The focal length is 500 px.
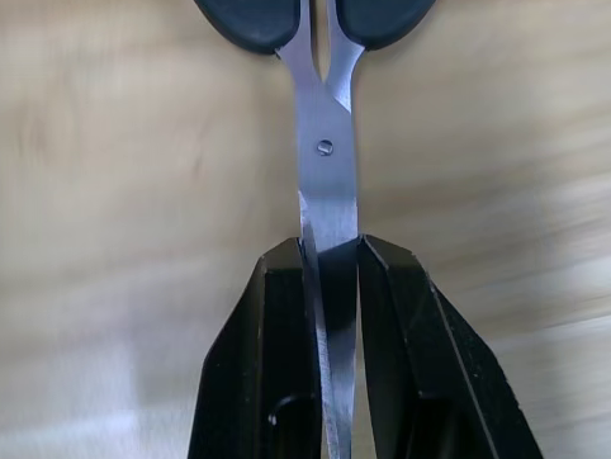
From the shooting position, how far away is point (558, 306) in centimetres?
11.9

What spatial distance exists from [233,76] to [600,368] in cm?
11.0

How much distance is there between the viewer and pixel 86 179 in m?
0.11

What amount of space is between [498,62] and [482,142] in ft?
0.07

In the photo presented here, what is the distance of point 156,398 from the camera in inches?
4.29

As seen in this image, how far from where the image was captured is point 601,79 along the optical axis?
126 mm

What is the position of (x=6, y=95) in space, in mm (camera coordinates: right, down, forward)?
(-72, -32, 116)

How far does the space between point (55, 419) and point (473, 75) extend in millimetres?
126

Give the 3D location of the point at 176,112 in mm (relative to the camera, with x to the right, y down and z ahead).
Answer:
(-30, -28, 117)

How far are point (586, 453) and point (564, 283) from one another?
3.9 cm

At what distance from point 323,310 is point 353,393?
0.02 m

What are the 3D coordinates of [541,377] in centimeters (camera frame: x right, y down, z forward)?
(5.5, 3.4, 11.7)

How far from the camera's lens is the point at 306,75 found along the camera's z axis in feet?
0.37

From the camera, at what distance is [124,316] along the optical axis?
111mm

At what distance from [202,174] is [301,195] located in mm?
25

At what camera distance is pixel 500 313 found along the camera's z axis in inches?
4.66

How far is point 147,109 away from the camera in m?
0.12

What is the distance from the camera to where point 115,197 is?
114 mm
